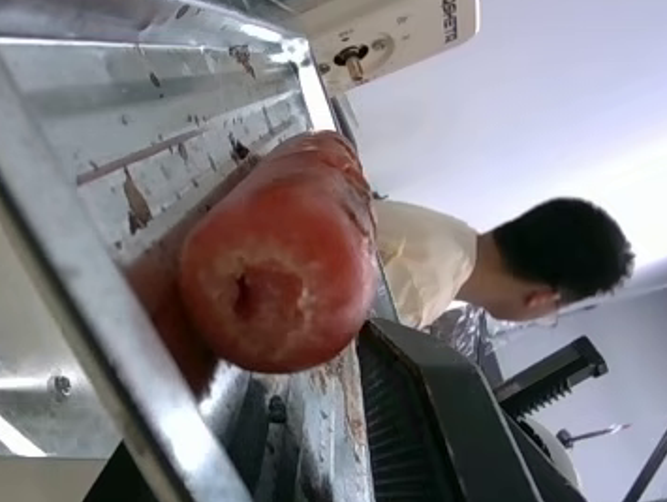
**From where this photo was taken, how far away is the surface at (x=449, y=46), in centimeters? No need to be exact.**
35 cm

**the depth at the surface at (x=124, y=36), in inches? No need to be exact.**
4 in

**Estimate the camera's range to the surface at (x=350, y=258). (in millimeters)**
66 mm

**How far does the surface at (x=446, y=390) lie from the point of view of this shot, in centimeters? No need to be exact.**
7 cm

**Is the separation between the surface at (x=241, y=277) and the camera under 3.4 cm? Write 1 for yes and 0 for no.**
0

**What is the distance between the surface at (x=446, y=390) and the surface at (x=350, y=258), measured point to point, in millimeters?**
17 mm

